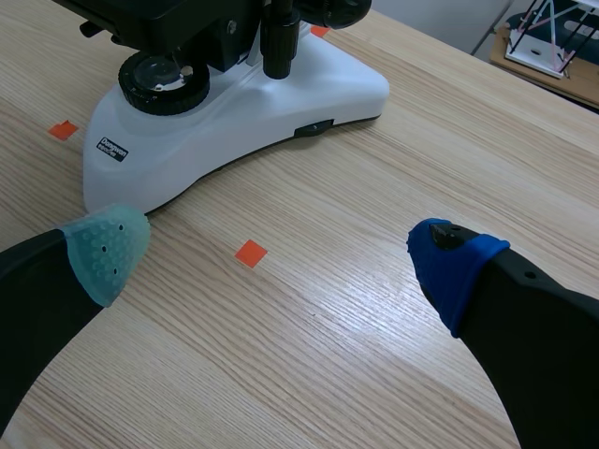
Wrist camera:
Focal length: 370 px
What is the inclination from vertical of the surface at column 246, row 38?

around 12 deg

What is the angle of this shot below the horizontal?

around 61 deg

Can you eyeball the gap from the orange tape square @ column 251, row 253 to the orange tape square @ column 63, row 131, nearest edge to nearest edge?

around 7.7 inches

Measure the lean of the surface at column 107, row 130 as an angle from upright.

around 72 deg

